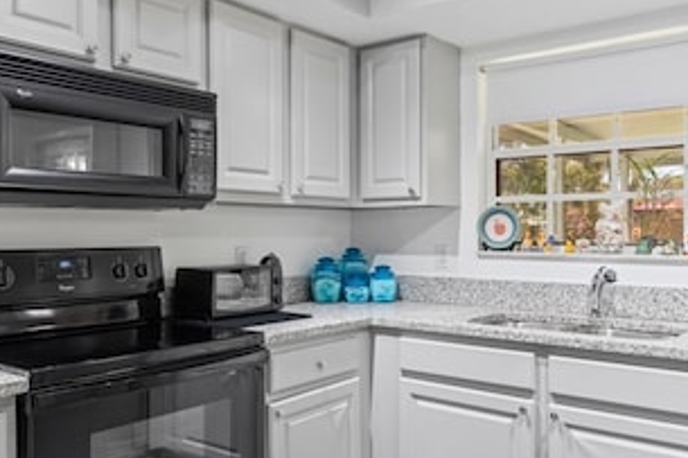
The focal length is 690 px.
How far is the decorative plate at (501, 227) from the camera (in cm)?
323.6
